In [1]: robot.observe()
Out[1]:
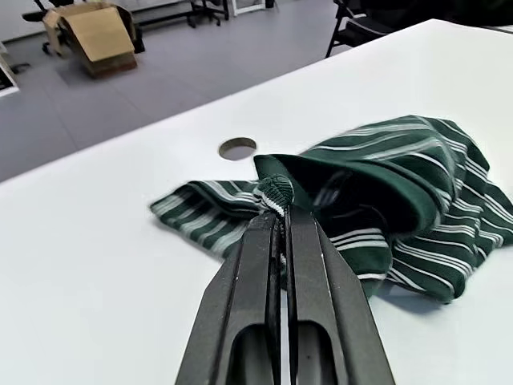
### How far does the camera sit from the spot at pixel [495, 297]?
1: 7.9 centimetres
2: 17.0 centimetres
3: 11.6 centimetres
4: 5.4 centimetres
2

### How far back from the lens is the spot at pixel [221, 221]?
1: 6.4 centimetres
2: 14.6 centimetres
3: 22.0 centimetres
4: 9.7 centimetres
3

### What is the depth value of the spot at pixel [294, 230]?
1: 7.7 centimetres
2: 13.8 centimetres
1

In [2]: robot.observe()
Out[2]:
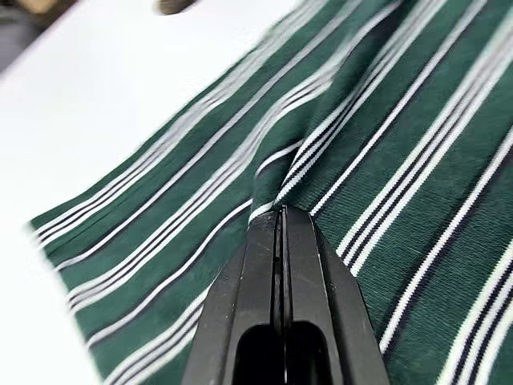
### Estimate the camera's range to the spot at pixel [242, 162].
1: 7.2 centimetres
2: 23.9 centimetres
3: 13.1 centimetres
3

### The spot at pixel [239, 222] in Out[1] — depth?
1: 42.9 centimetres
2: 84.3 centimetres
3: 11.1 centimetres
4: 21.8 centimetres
4

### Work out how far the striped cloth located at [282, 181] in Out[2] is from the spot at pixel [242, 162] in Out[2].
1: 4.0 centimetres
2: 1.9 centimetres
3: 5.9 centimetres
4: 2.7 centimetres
1

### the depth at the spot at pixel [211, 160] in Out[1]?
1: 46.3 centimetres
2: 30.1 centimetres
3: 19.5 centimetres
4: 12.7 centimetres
2

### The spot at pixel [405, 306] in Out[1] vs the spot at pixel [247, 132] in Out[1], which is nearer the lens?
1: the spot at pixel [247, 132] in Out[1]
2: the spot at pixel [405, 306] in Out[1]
2

